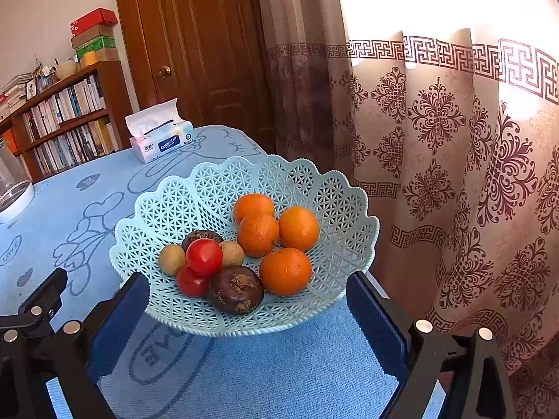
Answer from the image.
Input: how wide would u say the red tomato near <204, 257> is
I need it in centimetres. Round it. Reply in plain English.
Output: Width-wise, the red tomato near <204, 257> comes in at 3 centimetres.
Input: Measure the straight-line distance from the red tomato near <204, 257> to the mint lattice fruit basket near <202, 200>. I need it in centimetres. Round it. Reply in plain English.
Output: From the red tomato near <204, 257> to the mint lattice fruit basket near <202, 200> it is 12 centimetres.
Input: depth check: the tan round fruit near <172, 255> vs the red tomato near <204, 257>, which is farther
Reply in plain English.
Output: Comparing how far the tan round fruit near <172, 255> and the red tomato near <204, 257> are from the camera, the farther is the tan round fruit.
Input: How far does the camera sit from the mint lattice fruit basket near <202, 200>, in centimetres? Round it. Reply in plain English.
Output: Seen from the camera, the mint lattice fruit basket near <202, 200> lies at a depth of 28 centimetres.
